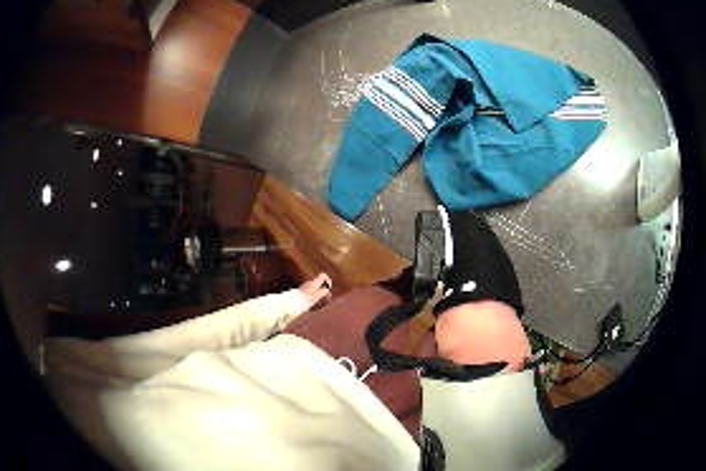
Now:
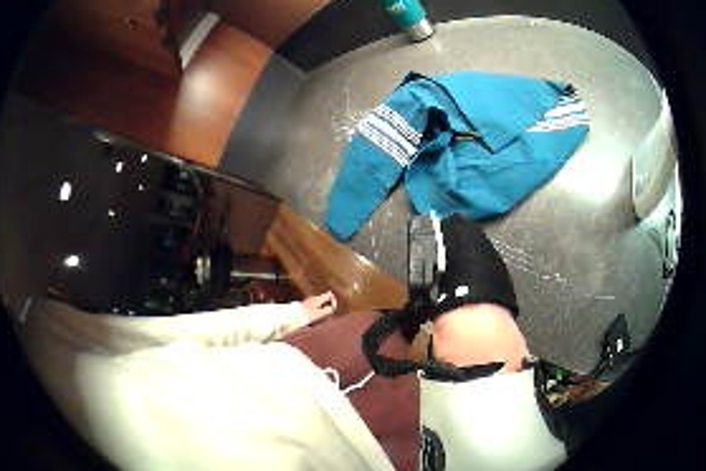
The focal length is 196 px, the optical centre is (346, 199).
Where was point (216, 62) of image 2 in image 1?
[188, 27]
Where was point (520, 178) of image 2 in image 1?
[540, 163]
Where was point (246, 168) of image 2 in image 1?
[229, 141]
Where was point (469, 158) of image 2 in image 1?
[491, 136]
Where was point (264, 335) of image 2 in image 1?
[268, 326]
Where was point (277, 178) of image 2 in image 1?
[264, 150]
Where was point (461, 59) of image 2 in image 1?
[476, 27]
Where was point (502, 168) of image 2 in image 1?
[523, 151]
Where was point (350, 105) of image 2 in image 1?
[347, 66]
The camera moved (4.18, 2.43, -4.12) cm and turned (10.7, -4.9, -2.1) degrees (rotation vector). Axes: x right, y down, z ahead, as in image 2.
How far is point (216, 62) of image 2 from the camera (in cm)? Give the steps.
Same point in image 1: (188, 27)
Lens distortion: too large to triangulate
Depth ≈ 63.1 cm
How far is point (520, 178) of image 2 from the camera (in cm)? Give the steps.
Same point in image 1: (540, 163)
Lens distortion: too large to triangulate
Depth ≈ 21.0 cm
